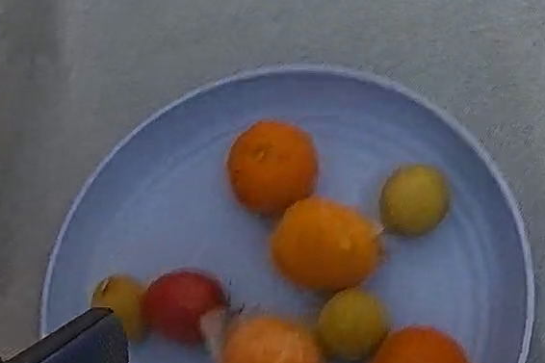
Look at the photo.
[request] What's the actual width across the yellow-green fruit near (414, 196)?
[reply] 2.7cm
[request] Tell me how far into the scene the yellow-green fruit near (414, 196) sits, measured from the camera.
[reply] 27.4cm
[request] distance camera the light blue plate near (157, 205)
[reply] 30.5cm
